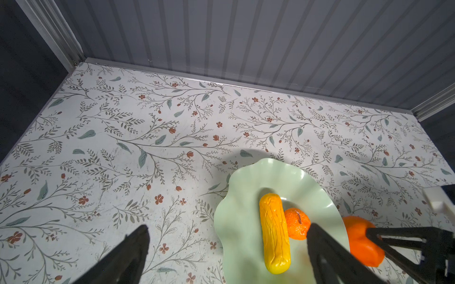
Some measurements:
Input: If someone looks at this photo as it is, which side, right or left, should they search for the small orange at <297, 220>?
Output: right
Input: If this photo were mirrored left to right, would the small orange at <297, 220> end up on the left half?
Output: yes
